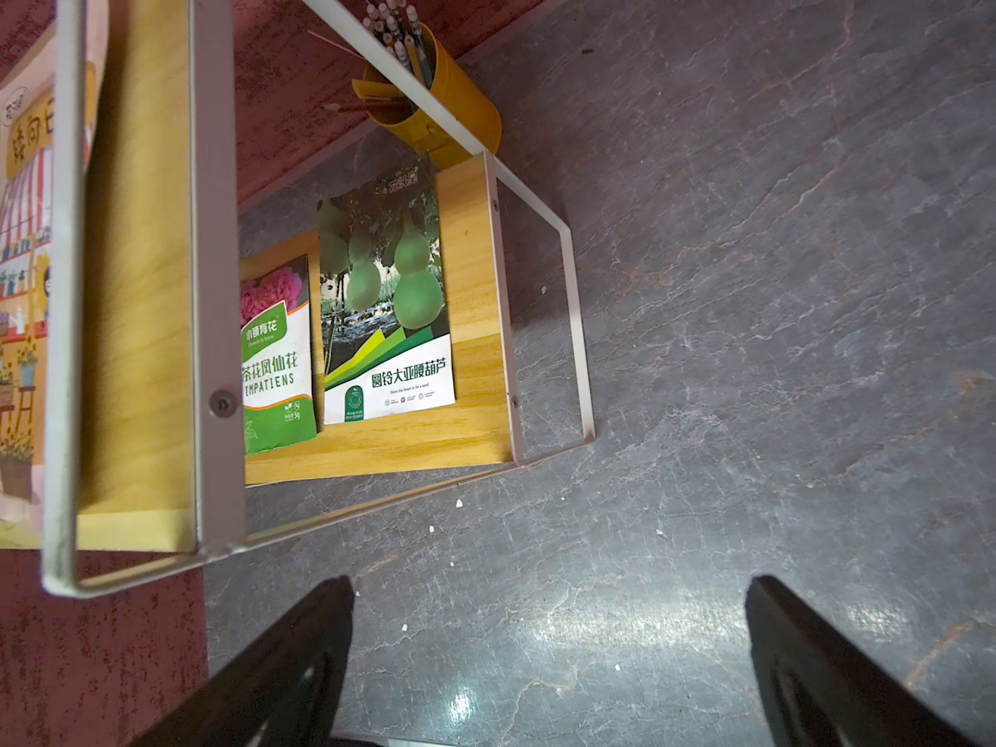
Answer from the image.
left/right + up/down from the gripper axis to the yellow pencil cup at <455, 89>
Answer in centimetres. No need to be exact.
Left 9 centimetres, up 13 centimetres.
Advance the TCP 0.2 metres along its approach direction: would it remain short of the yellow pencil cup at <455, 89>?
Yes.
